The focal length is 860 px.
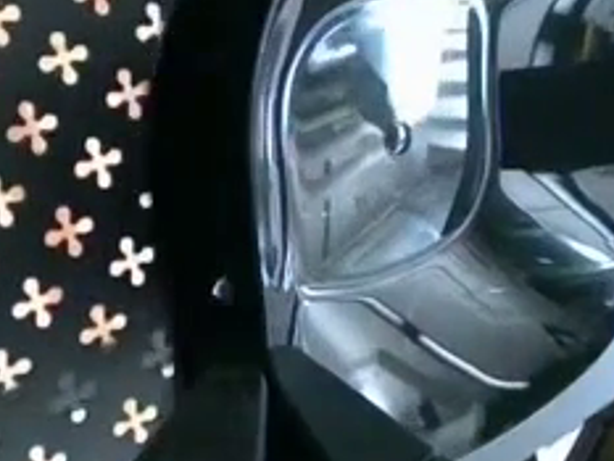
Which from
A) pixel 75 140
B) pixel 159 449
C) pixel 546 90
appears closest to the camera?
pixel 159 449

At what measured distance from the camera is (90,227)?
0.409ft

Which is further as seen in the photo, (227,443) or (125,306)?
(125,306)

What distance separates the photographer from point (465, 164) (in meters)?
0.154

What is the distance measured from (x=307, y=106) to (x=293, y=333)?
0.116ft

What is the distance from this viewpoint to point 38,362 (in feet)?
0.399

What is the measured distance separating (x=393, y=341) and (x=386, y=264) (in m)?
0.013

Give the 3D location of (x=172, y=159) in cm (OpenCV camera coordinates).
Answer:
(-2.1, -1.1, 13.1)

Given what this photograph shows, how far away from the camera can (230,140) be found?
0.424 ft

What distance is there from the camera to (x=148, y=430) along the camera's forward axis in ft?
0.438

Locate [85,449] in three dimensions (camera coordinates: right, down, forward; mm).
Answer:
(-34, 34, 127)

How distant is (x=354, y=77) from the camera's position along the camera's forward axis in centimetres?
14.0

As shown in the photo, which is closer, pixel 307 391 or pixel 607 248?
pixel 307 391

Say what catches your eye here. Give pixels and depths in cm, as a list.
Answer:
- mini shaped plate (465, 130): 15.3 cm

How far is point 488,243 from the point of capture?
15.7 cm

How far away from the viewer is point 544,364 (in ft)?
0.528

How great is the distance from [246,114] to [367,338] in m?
0.043

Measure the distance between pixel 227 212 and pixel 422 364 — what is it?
0.147ft
